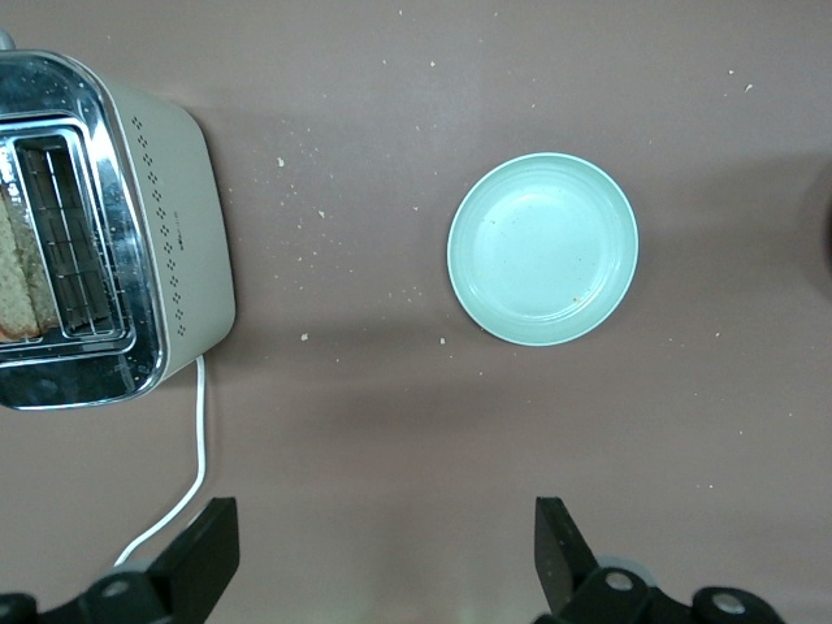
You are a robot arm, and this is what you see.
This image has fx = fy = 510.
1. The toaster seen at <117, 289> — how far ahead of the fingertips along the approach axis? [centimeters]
~19.7 centimeters
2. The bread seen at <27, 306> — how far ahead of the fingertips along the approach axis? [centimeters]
~18.9 centimeters
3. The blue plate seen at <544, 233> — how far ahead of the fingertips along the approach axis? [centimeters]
~37.7 centimeters
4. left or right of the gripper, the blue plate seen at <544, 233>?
Right
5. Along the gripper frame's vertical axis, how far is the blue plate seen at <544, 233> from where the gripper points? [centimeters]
Up: 11.8 centimeters
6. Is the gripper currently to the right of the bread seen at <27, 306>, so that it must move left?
Yep
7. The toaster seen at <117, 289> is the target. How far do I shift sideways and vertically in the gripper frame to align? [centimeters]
Left: 20.5 centimeters; up: 6.5 centimeters
